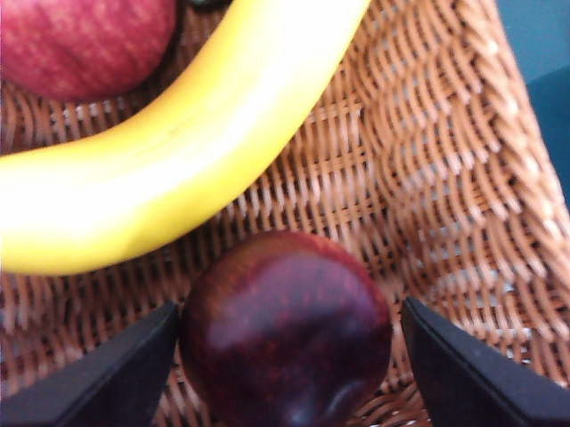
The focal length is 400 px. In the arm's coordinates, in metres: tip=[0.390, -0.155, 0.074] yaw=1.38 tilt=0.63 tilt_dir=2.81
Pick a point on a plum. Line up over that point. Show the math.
Plum: at (285, 329)
Where the gripper would land: (295, 311)
Error right in the image ≈ -0.004 m
Error up in the image ≈ -0.005 m
Image right, in the arm's axes = (cos(yaw), sin(yaw)) = (cos(1.38), sin(1.38)) = (0.190, 0.982)
Image up, in the arm's axes = (-sin(yaw), cos(yaw)) = (-0.982, 0.190)
Move = error right × image right + error up × image up = -0.004 × (0.190, 0.982) + (-0.005) × (-0.982, 0.190) = (0.004, -0.005) m
New position = tip + move = (0.390, -0.155) + (0.004, -0.005) = (0.394, -0.160) m
Distance to move = √(0.004² + (-0.005)²) = 0.006 m
Lined up before moving (within 0.02 m)? 0.006 < 0.02, so yes
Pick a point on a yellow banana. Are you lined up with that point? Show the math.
Yellow banana: at (178, 151)
Where the gripper would land: (295, 311)
Error right in the image ≈ -0.036 m
Error up in the image ≈ 0.047 m
Image right, in the arm's axes = (cos(yaw), sin(yaw)) = (cos(1.38), sin(1.38)) = (0.190, 0.982)
Image up, in the arm's axes = (-sin(yaw), cos(yaw)) = (-0.982, 0.190)
Move = error right × image right + error up × image up = -0.036 × (0.190, 0.982) + 0.047 × (-0.982, 0.190) = (-0.053, -0.026) m
New position = tip + move = (0.390, -0.155) + (-0.053, -0.026) = (0.337, -0.181) m
Distance to move = √((-0.053)² + (-0.026)²) = 0.059 m
Lined up (within 0.02 m)? 0.059 ≥ 0.02, so no
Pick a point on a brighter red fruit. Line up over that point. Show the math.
Brighter red fruit: at (80, 40)
Where the gripper would land: (295, 311)
Error right in the image ≈ -0.062 m
Error up in the image ≈ 0.074 m
Image right, in the arm's axes = (cos(yaw), sin(yaw)) = (cos(1.38), sin(1.38)) = (0.190, 0.982)
Image up, in the arm's axes = (-sin(yaw), cos(yaw)) = (-0.982, 0.190)
Move = error right × image right + error up × image up = -0.062 × (0.190, 0.982) + 0.074 × (-0.982, 0.190) = (-0.084, -0.047) m
New position = tip + move = (0.390, -0.155) + (-0.084, -0.047) = (0.306, -0.202) m
Distance to move = √((-0.084)² + (-0.047)²) = 0.096 m
Lined up before moving (within 0.02 m)? 0.096 ≥ 0.02, so no
